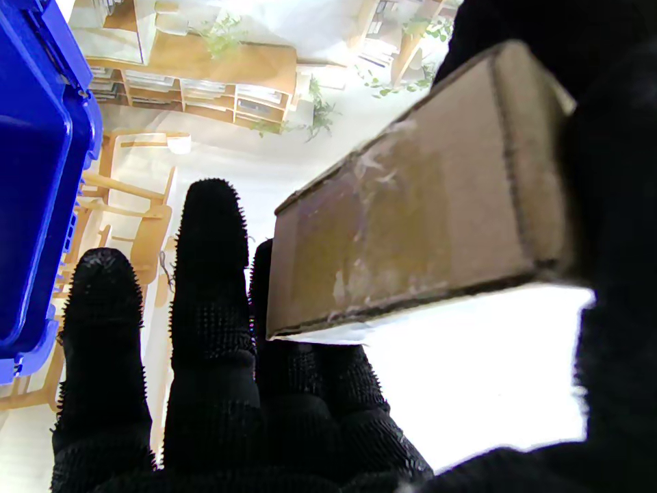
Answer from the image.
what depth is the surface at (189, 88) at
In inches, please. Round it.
33 in or so.
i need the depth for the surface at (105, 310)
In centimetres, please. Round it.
That's 9 cm.
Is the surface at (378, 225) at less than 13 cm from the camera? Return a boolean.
True
